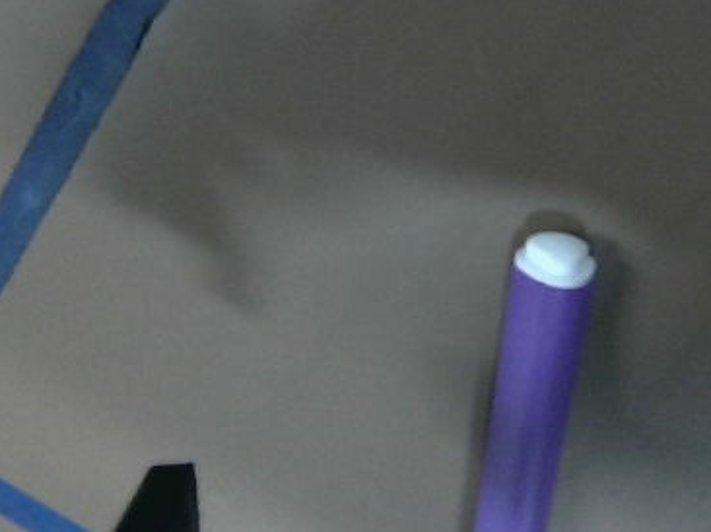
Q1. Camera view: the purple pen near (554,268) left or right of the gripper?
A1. For the purple pen near (554,268), it's right.

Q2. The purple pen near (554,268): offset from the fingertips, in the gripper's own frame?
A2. Shift 1.5 cm to the right, 3.4 cm up and 1.2 cm forward.

